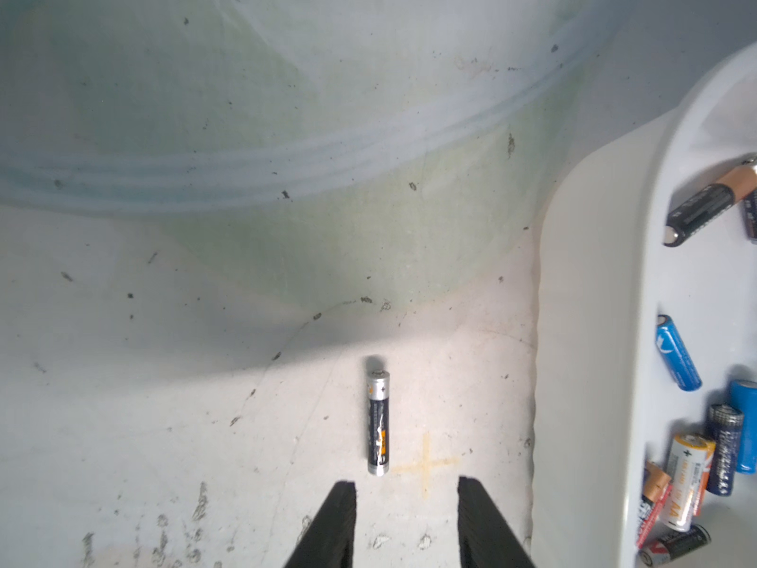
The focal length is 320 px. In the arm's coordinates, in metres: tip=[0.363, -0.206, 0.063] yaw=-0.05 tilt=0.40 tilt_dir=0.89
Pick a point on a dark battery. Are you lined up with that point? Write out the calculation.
Dark battery: at (724, 417)
Spot straight below the gripper: (384, 411)
Gap right in the picture ≈ 0.186 m
Gap up in the picture ≈ -0.023 m
Picture right, in the arm's axes = (cos(yaw), sin(yaw)) = (cos(-0.05), sin(-0.05)) = (0.999, -0.050)
Picture up, in the arm's axes = (-sin(yaw), cos(yaw)) = (0.050, 0.999)
Move = gap right * picture right + gap up * picture up = 0.186 * (0.999, -0.050) + (-0.023) * (0.050, 0.999) = (0.185, -0.032) m
New position = tip + move = (0.363, -0.206) + (0.185, -0.032) = (0.548, -0.238) m
Distance to move = sqrt(0.185^2 + (-0.032)^2) = 0.188 m
Lined up (within 0.02 m)? 0.188 >= 0.02, so no
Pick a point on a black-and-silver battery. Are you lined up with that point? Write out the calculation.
Black-and-silver battery: at (376, 381)
Spot straight below the gripper: (384, 411)
Gap right in the picture ≈ -0.004 m
Gap up in the picture ≈ 0.012 m
Picture right, in the arm's axes = (cos(yaw), sin(yaw)) = (cos(-0.05), sin(-0.05)) = (0.999, -0.050)
Picture up, in the arm's axes = (-sin(yaw), cos(yaw)) = (0.050, 0.999)
Move = gap right * picture right + gap up * picture up = -0.004 * (0.999, -0.050) + 0.012 * (0.050, 0.999) = (-0.003, 0.012) m
New position = tip + move = (0.363, -0.206) + (-0.003, 0.012) = (0.360, -0.194) m
Distance to move = sqrt((-0.003)^2 + 0.012^2) = 0.012 m
Lined up (within 0.02 m)? 0.012 < 0.02, so yes
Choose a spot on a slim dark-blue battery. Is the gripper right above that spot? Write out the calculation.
Slim dark-blue battery: at (670, 344)
Spot straight below the gripper: (384, 411)
Gap right in the picture ≈ 0.145 m
Gap up in the picture ≈ 0.018 m
Picture right, in the arm's axes = (cos(yaw), sin(yaw)) = (cos(-0.05), sin(-0.05)) = (0.999, -0.050)
Picture up, in the arm's axes = (-sin(yaw), cos(yaw)) = (0.050, 0.999)
Move = gap right * picture right + gap up * picture up = 0.145 * (0.999, -0.050) + 0.018 * (0.050, 0.999) = (0.146, 0.011) m
New position = tip + move = (0.363, -0.206) + (0.146, 0.011) = (0.509, -0.195) m
Distance to move = sqrt(0.146^2 + 0.011^2) = 0.146 m
Lined up (within 0.02 m)? 0.146 >= 0.02, so no
